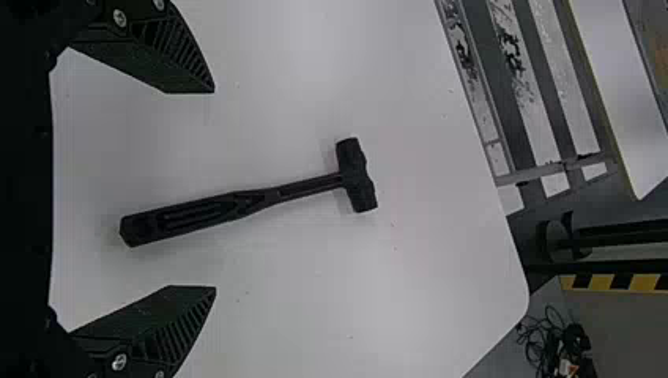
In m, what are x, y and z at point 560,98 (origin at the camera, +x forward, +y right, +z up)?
(2.711, 1.763, 0.713)

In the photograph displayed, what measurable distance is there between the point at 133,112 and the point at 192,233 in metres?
0.096

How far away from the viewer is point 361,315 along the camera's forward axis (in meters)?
0.314

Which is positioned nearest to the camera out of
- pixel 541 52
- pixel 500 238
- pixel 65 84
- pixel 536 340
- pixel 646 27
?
pixel 65 84

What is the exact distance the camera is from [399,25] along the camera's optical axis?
1.452ft

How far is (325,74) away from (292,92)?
0.049 meters

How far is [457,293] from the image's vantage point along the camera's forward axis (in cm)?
39.5

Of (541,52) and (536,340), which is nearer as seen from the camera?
(536,340)

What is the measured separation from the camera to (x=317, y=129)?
33.3 centimetres

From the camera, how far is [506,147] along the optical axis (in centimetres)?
162.0

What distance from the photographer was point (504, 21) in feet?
8.012

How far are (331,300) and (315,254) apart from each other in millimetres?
42

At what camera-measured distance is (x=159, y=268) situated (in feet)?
0.753

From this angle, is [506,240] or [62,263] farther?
[506,240]

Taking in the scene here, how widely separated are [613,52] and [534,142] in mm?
1364

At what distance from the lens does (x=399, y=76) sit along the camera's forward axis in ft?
1.382

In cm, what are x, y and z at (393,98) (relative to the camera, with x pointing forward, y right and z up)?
(40.6, 6.4, 10.6)

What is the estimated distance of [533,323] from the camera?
1.824 m

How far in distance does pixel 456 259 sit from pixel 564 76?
3.230 m

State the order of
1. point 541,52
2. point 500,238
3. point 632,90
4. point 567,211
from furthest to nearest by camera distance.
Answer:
point 541,52
point 567,211
point 632,90
point 500,238

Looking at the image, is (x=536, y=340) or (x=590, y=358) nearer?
(x=536, y=340)

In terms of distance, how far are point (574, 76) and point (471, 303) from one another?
342.8cm

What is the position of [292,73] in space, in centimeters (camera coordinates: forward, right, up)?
(33.1, -4.5, 11.1)
